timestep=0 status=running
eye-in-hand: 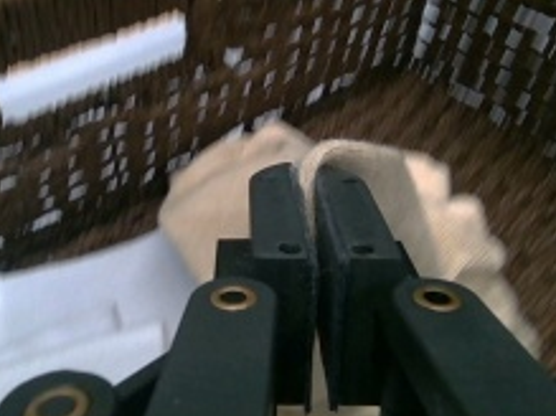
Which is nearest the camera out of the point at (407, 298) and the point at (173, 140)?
point at (407, 298)

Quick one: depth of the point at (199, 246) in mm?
184

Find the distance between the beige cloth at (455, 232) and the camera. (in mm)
222

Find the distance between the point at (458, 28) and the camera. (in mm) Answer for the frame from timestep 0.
287

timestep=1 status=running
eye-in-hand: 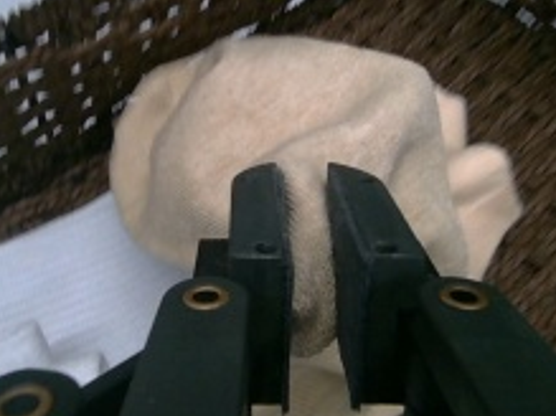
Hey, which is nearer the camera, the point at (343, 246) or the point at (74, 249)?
point at (343, 246)

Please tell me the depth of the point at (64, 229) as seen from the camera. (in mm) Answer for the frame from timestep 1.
175

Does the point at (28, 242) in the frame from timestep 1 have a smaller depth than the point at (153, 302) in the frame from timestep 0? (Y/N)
Y

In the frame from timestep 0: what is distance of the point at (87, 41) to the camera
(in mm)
187

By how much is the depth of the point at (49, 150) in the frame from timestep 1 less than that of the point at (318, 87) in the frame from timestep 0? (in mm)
95

